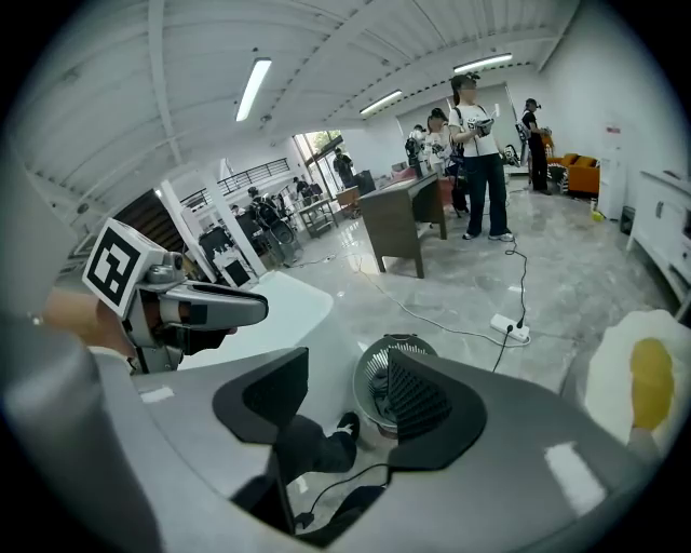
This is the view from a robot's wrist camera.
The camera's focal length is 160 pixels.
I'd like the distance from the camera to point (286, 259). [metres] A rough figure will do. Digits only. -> 2.9
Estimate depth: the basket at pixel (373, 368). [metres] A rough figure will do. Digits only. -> 0.7
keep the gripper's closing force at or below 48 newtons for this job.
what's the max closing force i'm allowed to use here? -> 48 newtons
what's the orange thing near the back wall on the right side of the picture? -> it looks like an orange sofa or armchair.
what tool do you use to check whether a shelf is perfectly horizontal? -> a spirit level
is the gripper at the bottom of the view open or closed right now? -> it's open, with a clear gap between the two black jaws.
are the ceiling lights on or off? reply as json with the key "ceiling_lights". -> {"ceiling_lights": "on"}
